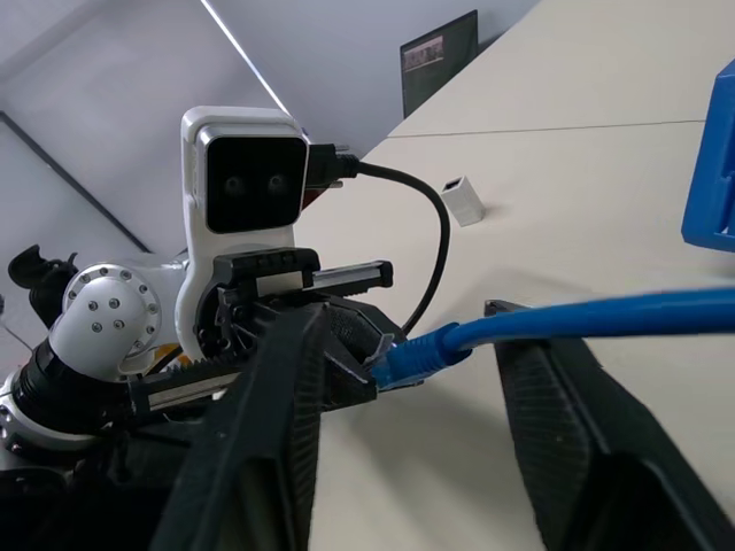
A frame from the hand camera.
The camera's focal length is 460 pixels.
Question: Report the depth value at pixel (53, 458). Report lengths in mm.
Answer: approximately 275 mm

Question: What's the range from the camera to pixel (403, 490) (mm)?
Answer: approximately 216 mm

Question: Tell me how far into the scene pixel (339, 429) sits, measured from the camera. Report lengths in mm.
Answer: approximately 273 mm

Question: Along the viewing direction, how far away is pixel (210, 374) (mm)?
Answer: approximately 165 mm

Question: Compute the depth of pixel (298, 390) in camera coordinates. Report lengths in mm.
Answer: approximately 67 mm

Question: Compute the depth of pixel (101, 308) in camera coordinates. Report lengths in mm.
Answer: approximately 247 mm

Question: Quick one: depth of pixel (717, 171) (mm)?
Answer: approximately 173 mm

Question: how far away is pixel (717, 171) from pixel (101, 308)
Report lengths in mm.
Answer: approximately 296 mm

